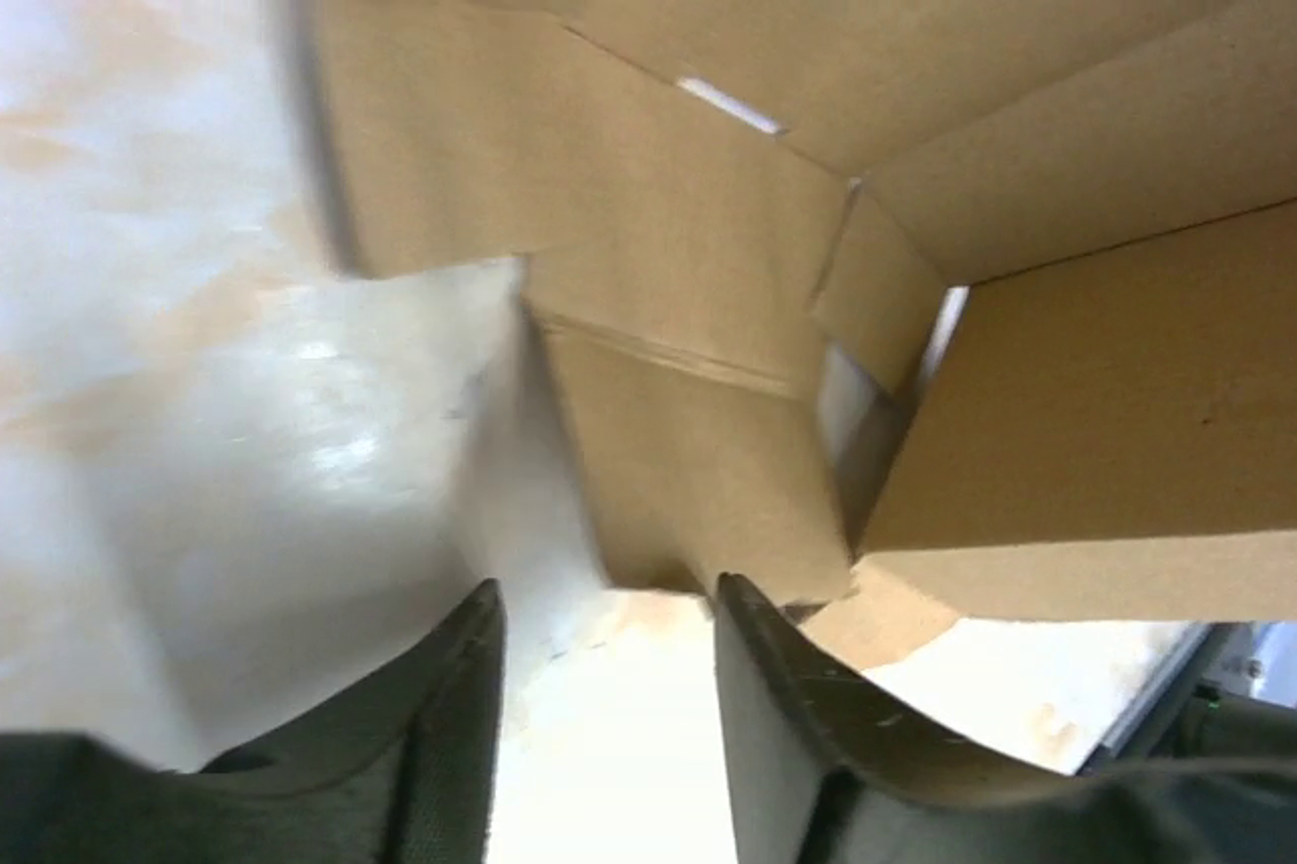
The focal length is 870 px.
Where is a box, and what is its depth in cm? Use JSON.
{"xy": [758, 166], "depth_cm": 18.3}
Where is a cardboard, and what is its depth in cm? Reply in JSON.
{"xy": [1201, 472], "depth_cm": 15.1}
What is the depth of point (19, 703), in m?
0.11
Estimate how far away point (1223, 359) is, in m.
0.16
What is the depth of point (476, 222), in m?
0.14
